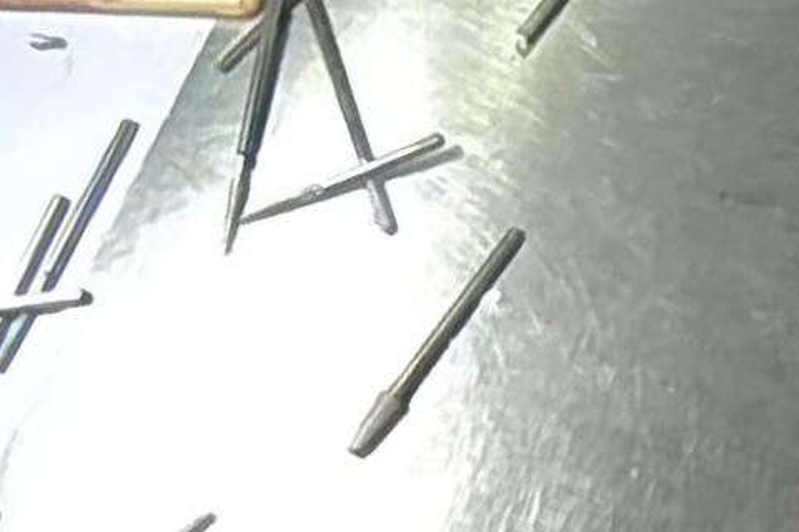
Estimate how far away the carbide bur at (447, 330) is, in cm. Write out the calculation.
Opposite edges: (524, 234), (352, 457)
True span ≈ 4.2 cm
Span in pixels = √((524 - 352)² + (457 - 234)²) = 282 px
Focal length ≈ 1290 px
Distance from the camera = focal length · true span / span in pixels = 1290 · 4.2 / 282 = 19.2 cm
